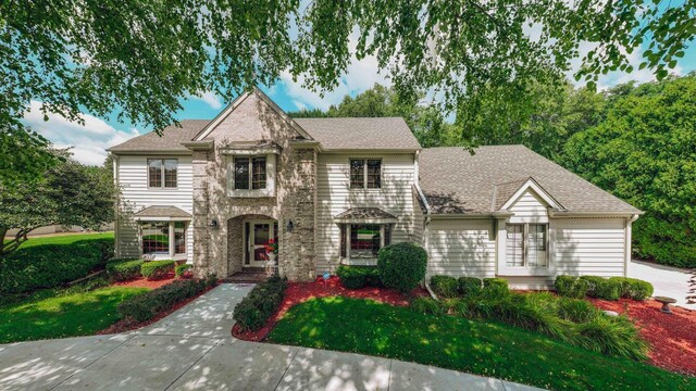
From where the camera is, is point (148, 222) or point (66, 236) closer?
point (148, 222)

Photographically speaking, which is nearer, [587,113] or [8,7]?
[8,7]

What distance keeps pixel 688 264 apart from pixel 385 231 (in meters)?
18.1

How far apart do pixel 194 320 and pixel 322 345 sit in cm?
434

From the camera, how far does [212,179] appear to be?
10.5m

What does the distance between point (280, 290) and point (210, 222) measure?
15.6 feet

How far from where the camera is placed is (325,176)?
37.5 feet

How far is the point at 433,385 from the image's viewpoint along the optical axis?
15.3ft

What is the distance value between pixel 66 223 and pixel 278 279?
31.1 feet

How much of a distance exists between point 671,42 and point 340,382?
847 centimetres

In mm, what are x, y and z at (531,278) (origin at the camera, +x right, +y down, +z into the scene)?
(7897, 3585, 10055)

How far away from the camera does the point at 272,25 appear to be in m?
5.13

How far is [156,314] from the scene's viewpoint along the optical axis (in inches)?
297

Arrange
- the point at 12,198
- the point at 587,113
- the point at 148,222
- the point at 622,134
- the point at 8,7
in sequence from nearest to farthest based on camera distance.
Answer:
the point at 8,7, the point at 12,198, the point at 148,222, the point at 622,134, the point at 587,113

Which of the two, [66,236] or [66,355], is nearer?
[66,355]

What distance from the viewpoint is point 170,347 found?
5934 mm

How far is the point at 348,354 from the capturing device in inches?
220

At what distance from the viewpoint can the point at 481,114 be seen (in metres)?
7.86

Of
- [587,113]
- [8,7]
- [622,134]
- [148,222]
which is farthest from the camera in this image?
[587,113]

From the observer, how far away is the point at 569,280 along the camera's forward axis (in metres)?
9.55

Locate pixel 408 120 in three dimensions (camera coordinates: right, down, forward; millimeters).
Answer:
(7268, -9101, 28094)

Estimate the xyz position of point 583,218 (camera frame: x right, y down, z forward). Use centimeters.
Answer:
(1023, 102, 1013)

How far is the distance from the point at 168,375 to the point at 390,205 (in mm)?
9309
